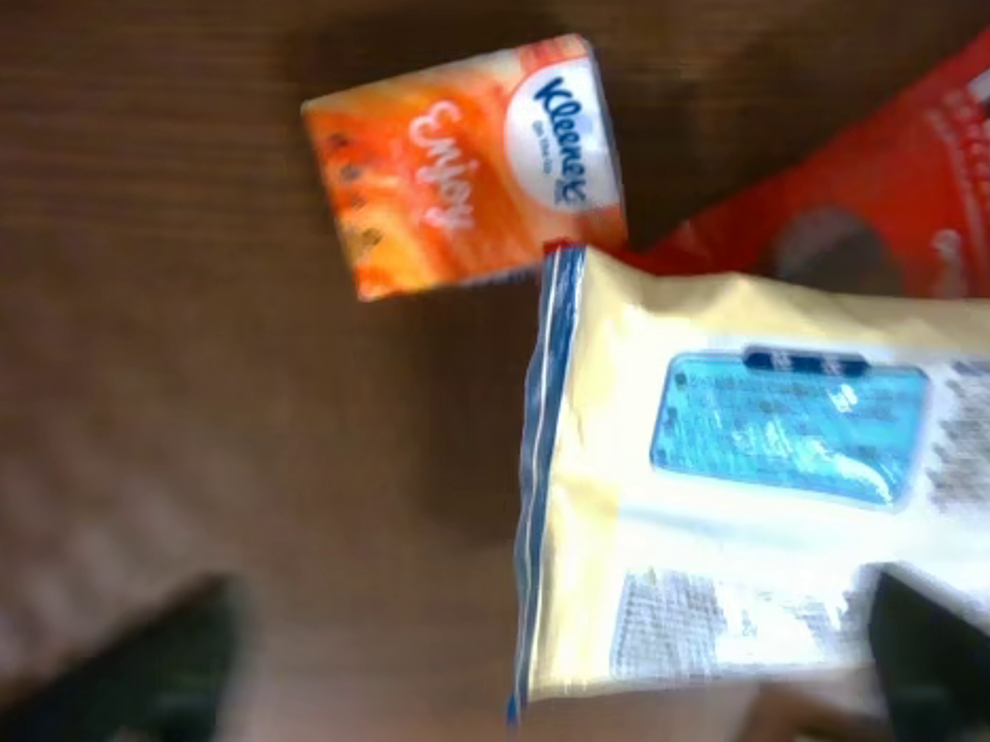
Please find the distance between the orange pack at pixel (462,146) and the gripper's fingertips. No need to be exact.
about 5 inches

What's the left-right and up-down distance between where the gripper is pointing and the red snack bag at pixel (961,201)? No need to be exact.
4 inches right / 1 inch up

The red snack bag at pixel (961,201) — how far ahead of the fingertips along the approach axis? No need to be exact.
about 4 inches

